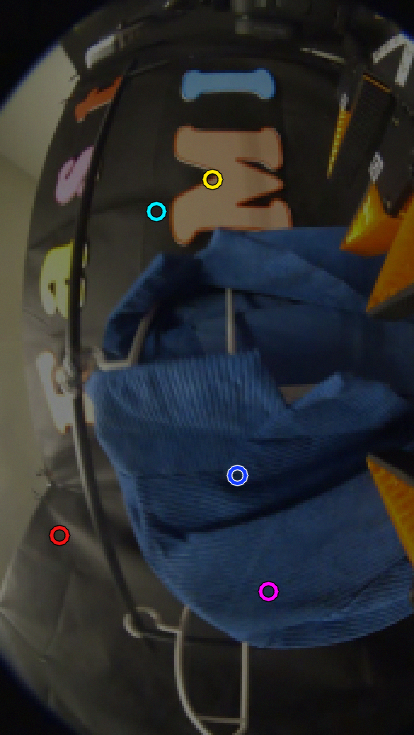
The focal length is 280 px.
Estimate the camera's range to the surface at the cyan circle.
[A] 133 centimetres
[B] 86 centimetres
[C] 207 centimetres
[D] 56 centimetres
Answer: D
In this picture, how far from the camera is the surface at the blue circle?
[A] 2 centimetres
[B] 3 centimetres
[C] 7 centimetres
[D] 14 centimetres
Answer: D
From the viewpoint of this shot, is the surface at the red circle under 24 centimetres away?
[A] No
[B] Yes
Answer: A
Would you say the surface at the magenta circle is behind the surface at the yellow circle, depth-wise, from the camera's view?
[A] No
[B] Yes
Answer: A
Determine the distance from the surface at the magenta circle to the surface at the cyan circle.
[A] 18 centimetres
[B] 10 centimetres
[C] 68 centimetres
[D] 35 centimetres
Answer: C
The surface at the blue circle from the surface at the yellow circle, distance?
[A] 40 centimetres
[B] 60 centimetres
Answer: B
